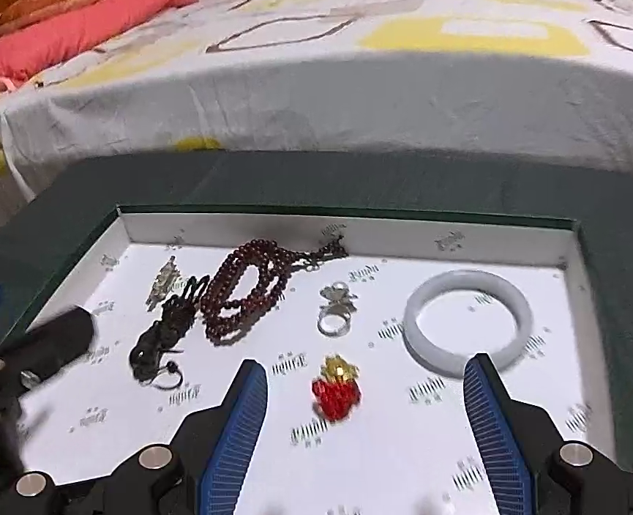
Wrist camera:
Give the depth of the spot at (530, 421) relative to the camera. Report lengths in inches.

I'd estimate 3.3 in.

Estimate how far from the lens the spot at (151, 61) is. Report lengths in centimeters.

The camera is 63.6 cm from the spot at (151, 61).

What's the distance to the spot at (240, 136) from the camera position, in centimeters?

Around 50.3 cm.

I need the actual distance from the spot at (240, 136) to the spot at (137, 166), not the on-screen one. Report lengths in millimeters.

Roughly 134 mm in a straight line.

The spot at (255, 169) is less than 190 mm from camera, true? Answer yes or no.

no

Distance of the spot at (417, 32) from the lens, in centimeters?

I'd say 47.0 cm.

